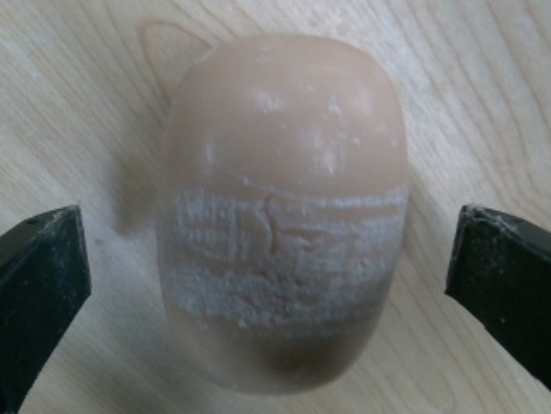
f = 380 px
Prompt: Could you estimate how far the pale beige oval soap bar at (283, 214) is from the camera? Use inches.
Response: approximately 2.9 inches

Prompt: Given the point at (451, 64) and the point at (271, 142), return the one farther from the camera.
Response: the point at (451, 64)

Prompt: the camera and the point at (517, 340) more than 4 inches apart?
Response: no

